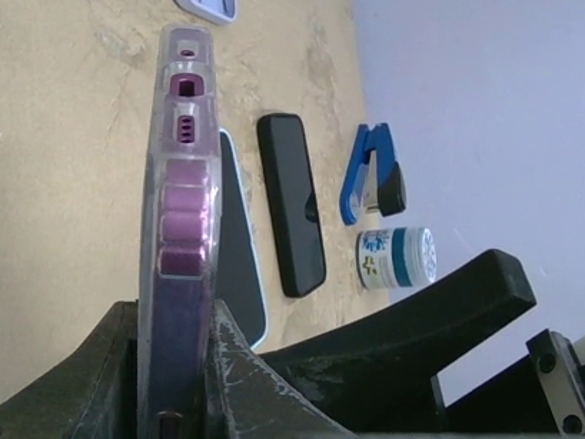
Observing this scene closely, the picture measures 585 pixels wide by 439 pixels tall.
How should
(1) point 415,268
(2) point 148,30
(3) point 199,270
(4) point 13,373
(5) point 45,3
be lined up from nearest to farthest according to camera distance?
(3) point 199,270 < (4) point 13,373 < (5) point 45,3 < (2) point 148,30 < (1) point 415,268

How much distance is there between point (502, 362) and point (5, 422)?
74.1 cm

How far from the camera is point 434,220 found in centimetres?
78.2

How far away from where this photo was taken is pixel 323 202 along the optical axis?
60.7cm

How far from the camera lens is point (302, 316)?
1.747 feet

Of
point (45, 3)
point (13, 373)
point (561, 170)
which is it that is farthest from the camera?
point (561, 170)

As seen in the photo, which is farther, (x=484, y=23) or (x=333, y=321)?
(x=484, y=23)

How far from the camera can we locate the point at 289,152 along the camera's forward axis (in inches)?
20.24

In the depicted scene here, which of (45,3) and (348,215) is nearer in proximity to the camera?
(45,3)

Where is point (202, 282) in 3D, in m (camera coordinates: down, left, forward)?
(0.009, 0.014, 0.090)

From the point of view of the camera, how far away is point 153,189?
8.7 cm

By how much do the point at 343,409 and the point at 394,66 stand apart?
2.112ft

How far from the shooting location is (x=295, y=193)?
20.17 inches

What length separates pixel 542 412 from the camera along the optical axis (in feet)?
0.662

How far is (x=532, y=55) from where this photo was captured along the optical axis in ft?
2.405

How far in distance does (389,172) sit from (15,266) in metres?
0.471

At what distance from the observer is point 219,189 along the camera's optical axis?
90mm

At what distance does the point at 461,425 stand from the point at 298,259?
295 mm

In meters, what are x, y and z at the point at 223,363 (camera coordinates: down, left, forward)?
(0.023, 0.011, 0.099)

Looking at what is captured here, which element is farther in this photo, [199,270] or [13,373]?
[13,373]

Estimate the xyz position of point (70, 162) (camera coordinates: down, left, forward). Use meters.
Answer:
(-0.028, 0.110, 0.291)

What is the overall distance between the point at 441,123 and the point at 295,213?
0.338 metres

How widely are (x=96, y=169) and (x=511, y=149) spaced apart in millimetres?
562
